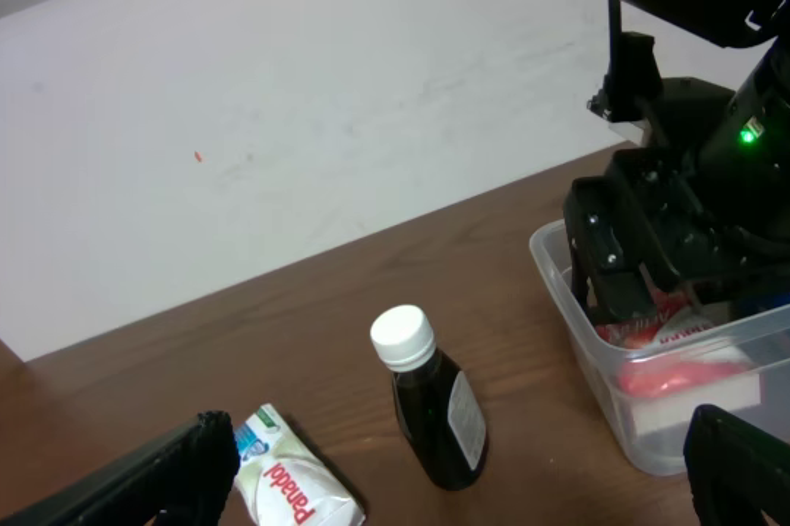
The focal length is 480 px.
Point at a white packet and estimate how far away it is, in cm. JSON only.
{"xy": [291, 490], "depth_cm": 27.6}
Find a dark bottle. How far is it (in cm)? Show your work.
Location: (438, 409)
Edges: (397, 412), (466, 381)
Size in the image = √((466 - 397)² + (412 - 381)²) = 76 px
Actual size ≈ 4.3 cm
Depth = focal length · actual size / size in the image = 480 · 4.3 / 76 = 27.2 cm
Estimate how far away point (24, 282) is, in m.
0.591
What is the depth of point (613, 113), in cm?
23.9
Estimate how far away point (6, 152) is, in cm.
52.1
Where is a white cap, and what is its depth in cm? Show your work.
Location: (403, 330)
Edges: (389, 310), (418, 367)
Size in the image = √((418 - 389)² + (367 - 310)²) = 64 px
Actual size ≈ 3.3 cm
Depth = focal length · actual size / size in the image = 480 · 3.3 / 64 = 24.8 cm
